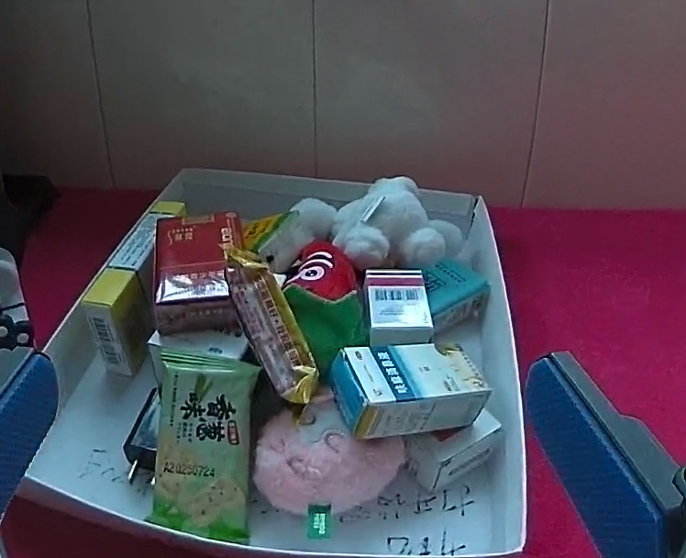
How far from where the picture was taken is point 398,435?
26.2 centimetres

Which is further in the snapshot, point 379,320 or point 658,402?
point 658,402

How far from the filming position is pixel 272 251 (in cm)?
34.2

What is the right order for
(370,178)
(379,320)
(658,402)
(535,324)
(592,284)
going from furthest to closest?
(370,178), (592,284), (535,324), (658,402), (379,320)

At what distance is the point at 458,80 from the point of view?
1.464 feet

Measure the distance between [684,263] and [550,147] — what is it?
16.4cm

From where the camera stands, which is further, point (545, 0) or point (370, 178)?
point (370, 178)

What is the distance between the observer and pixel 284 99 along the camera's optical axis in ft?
1.503

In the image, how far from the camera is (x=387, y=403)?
0.781 ft

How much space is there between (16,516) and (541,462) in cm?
27.9

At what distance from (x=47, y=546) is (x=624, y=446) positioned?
10.21 inches

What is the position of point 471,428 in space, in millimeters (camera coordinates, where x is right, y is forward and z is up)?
(65, 273, -76)

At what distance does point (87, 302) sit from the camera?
0.291 m

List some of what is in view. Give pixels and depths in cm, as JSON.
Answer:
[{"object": "white plush", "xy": [391, 224], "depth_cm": 33.9}, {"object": "red box", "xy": [195, 274], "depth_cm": 28.9}, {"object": "blue-and-white box", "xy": [409, 389], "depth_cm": 24.7}, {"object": "green snack packet", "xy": [204, 453], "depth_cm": 24.8}, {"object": "pink plush", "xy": [322, 463], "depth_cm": 23.9}, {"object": "white tray", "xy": [502, 341], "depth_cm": 32.4}]

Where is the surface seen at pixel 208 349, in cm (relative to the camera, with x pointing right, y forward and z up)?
(-6.7, 27.7, -3.6)

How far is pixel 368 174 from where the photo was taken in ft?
1.633

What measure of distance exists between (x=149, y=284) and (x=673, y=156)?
0.485 metres

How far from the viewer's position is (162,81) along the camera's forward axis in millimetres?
447
